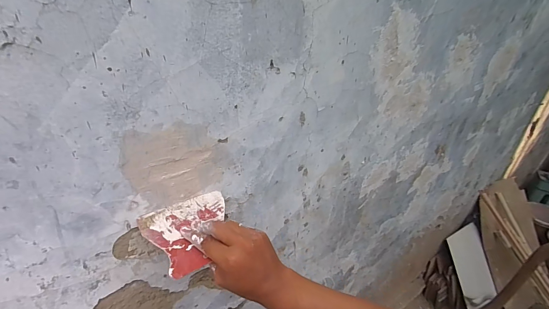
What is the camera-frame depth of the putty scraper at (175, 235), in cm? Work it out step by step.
Edges: (141, 234), (225, 204)
True size across the view ≈ 12.6 cm
Size in pixels = √((225 − 141)² + (234 − 204)²) = 89 px
Focal length ≈ 290 px
Distance = focal length × true size / size in pixels = 290 × 12.6 / 89 = 41.1 cm
